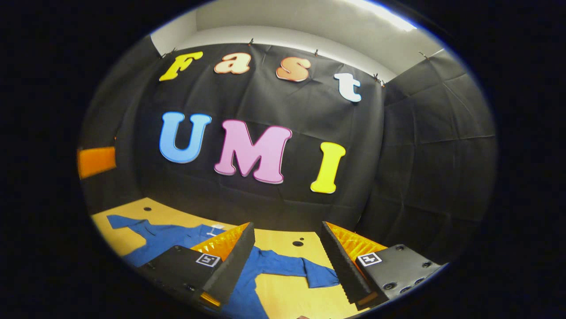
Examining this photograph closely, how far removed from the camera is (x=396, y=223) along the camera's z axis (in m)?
0.552

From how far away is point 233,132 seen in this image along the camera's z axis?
0.672 metres

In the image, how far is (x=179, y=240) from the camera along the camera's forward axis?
1.195 ft

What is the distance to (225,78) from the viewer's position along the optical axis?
647mm

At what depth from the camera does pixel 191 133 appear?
631mm

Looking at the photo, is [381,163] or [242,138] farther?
[381,163]

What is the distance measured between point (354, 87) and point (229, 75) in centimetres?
84.9

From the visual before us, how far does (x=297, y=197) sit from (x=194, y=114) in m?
0.773

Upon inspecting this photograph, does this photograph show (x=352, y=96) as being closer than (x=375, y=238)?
No

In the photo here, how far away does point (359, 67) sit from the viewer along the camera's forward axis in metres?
0.850

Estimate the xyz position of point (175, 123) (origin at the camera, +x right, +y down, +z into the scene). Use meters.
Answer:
(-0.625, -0.255, 0.598)

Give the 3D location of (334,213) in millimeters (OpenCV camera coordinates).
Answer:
(307, 349, 788)

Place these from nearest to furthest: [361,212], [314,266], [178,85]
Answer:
[314,266]
[178,85]
[361,212]

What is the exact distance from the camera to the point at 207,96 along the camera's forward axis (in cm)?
63.5

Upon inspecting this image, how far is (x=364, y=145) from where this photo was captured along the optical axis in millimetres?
801

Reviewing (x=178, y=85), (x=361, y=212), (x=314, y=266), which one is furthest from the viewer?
(x=361, y=212)

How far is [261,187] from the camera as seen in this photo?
709 mm

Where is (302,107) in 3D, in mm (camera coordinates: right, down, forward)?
(95, -349, 733)

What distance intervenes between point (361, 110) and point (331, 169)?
50.9 centimetres

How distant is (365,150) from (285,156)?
1.703ft

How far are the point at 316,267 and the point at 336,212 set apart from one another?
46.5 cm

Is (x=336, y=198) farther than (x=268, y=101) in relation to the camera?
Yes

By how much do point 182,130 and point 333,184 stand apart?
0.926 meters
